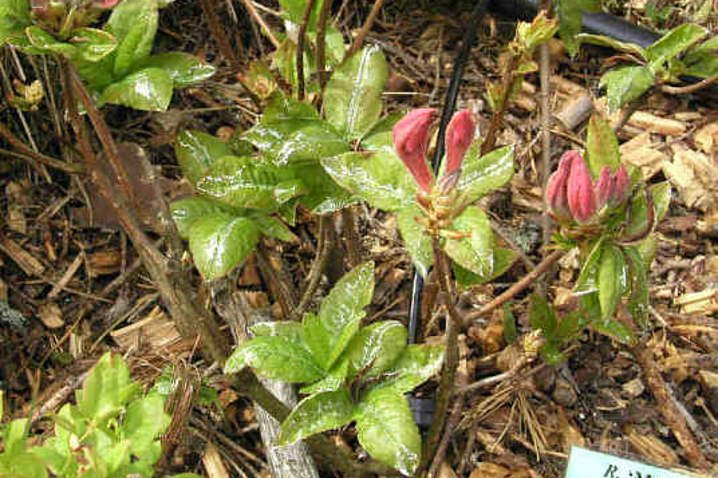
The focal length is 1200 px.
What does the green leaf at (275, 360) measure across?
2.4 cm.
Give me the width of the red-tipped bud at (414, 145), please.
1.6 cm.
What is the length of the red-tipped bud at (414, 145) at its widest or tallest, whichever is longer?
3.9 cm.
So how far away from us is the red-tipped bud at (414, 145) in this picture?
58.6 cm.
